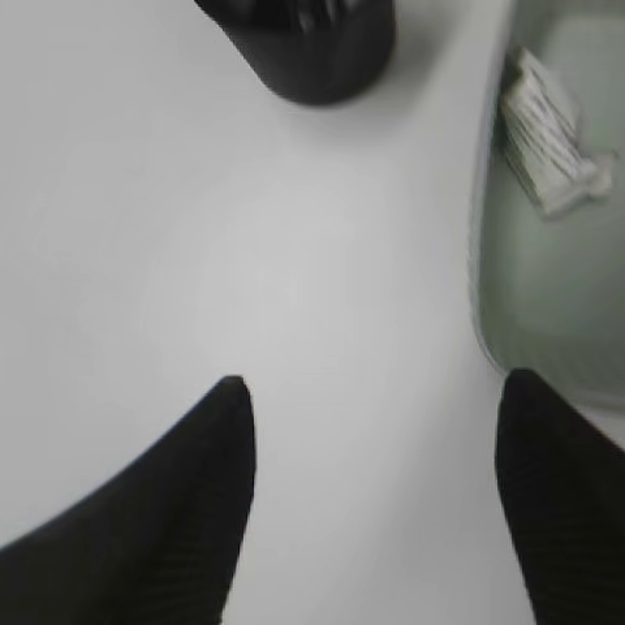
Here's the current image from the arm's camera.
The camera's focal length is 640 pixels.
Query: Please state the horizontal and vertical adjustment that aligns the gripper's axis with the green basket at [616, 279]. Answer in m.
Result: Right: 0.121 m, down: 0.053 m
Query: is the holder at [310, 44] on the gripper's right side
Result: No
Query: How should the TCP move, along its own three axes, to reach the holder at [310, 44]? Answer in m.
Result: Left: 0.023 m, up: 0.056 m, forward: 0.171 m
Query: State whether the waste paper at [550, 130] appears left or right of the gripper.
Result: Right
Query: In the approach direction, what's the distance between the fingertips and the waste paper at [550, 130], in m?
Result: 0.181 m
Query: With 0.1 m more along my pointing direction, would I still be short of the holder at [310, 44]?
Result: Yes
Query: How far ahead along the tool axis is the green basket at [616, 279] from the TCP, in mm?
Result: 187 mm
